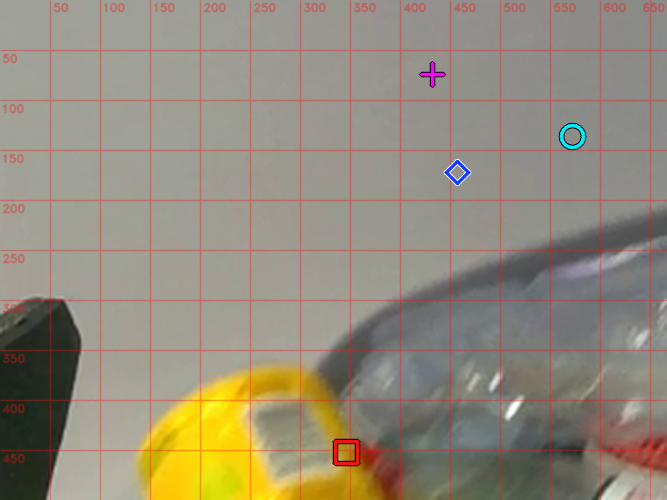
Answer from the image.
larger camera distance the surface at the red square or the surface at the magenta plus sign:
surface at the magenta plus sign
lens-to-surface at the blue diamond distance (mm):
540
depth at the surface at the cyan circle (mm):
529
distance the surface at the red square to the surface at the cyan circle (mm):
260
